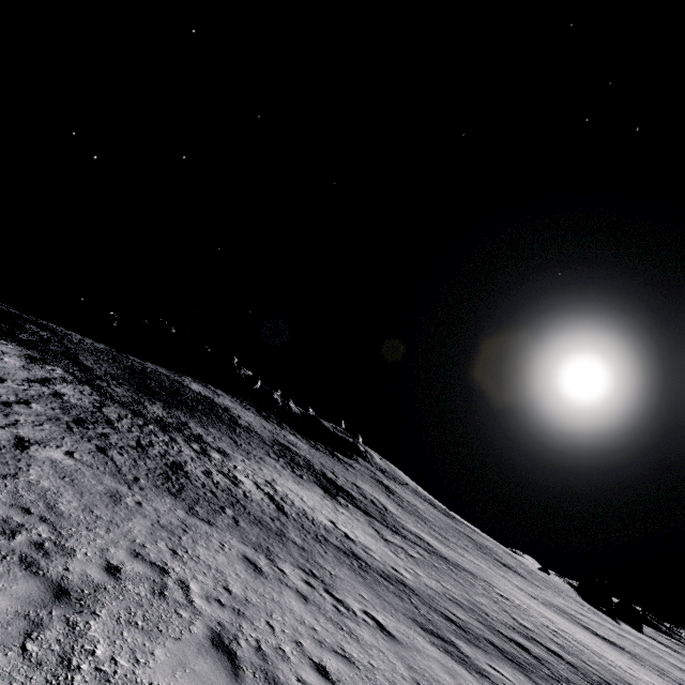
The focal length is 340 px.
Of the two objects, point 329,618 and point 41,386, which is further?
point 41,386

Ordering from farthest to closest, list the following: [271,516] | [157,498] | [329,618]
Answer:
1. [271,516]
2. [157,498]
3. [329,618]

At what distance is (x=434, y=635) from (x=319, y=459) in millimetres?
33001

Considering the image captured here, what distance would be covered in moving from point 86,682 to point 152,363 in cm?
5126

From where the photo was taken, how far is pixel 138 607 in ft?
17.7

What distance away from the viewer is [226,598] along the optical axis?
692 centimetres

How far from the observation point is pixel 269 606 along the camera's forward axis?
747 cm

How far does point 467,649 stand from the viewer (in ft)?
36.3

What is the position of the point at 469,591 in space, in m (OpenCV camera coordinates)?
(7.54, 14.79, 20.36)

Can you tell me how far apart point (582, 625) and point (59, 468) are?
145ft

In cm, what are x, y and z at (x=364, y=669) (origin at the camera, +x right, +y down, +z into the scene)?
(44, 651, 682)

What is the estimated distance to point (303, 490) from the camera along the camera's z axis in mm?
24828

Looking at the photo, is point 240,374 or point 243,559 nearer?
point 243,559

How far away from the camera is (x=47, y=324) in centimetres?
3819

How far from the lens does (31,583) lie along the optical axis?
4.82 meters

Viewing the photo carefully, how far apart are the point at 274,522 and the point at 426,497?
6652 centimetres

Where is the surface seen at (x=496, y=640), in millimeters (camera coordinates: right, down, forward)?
(6089, 11817, 13578)

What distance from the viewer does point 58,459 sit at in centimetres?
1002

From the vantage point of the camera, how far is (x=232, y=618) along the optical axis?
636 cm

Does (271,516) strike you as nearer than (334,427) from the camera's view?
Yes

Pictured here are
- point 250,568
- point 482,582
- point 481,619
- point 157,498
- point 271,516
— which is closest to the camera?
point 250,568

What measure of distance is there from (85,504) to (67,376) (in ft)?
64.5

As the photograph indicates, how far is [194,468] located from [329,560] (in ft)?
25.0
